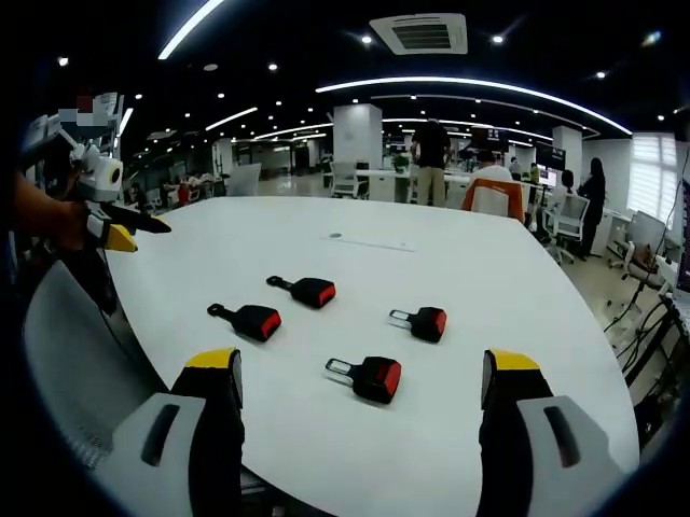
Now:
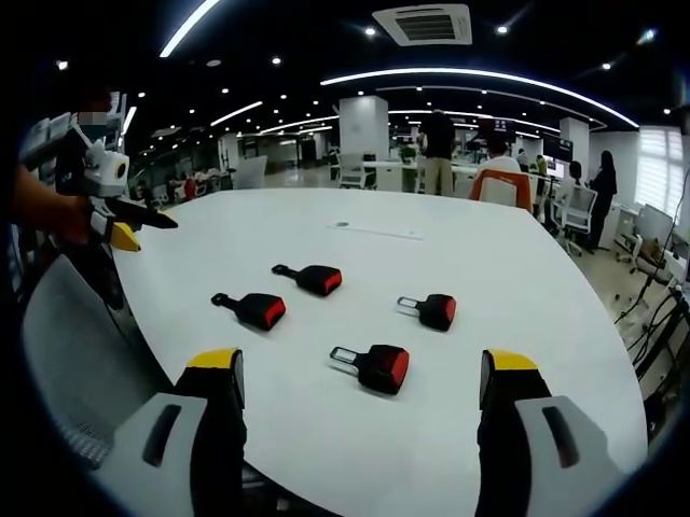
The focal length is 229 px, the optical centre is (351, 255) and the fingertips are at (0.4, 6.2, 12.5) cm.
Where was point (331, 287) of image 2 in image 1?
[325, 299]
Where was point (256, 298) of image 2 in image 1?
[251, 310]
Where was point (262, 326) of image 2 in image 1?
[258, 338]
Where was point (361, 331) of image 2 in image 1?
[355, 343]
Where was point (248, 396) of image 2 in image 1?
[246, 399]
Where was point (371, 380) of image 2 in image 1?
[365, 391]
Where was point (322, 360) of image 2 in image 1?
[318, 371]
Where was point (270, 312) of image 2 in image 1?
[266, 324]
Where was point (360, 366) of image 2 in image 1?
[354, 377]
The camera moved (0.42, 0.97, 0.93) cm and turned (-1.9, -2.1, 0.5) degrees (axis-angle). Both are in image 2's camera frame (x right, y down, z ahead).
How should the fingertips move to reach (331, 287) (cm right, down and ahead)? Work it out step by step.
In image 1: (325, 299)
Lens distortion: small
With the camera's turn undone = (325, 299) rotated by (1.9, 2.1, -0.5) degrees = (334, 291)
Shift in y = 291 - 287 = 4 px, too small to triangulate
Estimated depth: about 38.9 cm
Right of the camera = (x - centre x) * depth / focal length = (331 - 351) * 38.9 / 229 = -3.4 cm
Down from the camera = (y - centre y) * depth / focal length = (287 - 255) * 38.9 / 229 = 5.4 cm
Offset = (right, down, depth) - fingertips = (-3.4, 5.4, 38.9) - (0.4, 6.2, 12.5) = (-3.8, -0.8, 26.4) cm
Would closing now pinch that exact spot? no
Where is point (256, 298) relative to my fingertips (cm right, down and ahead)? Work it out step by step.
In image 1: (251, 310)
Lens distortion: small
With the camera's turn undone = (251, 310) rotated by (1.9, 2.1, -0.5) degrees = (262, 302)
Shift in x = 262 - 256 = 6 px, too small to triangulate
Estimated depth: about 32.7 cm
Right of the camera: about -14.8 cm
Down from the camera: about 6.7 cm
Offset = (right, down, depth) - fingertips = (-14.8, 6.7, 32.7) - (0.4, 6.2, 12.5) = (-15.2, 0.5, 20.2) cm
Would closing now pinch that exact spot? no
